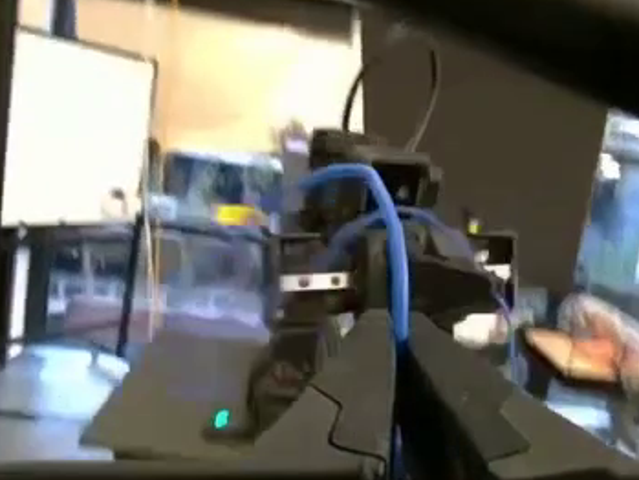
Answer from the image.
From the look of it, the spot at pixel 542,268 is 3.47 meters from the camera.
The camera sees the spot at pixel 469,174 at a depth of 3.40 meters.
The spot at pixel 628,182 appears at a camera distance of 3.68 meters.
Comparing the spot at pixel 337,301 and the spot at pixel 440,147, the more distant object is the spot at pixel 440,147.
The depth of the spot at pixel 447,239 is 0.36 meters.
The spot at pixel 180,110 sits 3.27 meters from the camera.
